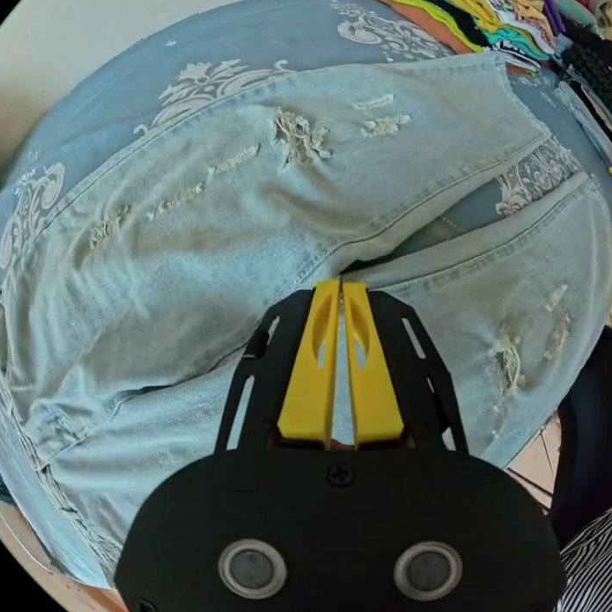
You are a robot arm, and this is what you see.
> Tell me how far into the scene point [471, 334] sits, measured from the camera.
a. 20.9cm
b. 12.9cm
a
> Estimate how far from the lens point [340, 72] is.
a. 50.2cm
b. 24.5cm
b
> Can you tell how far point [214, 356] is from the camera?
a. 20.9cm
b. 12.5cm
a
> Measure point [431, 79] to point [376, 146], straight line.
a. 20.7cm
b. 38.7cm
a
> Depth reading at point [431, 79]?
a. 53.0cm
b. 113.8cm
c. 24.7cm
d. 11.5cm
c
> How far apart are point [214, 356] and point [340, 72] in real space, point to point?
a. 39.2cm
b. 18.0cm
a
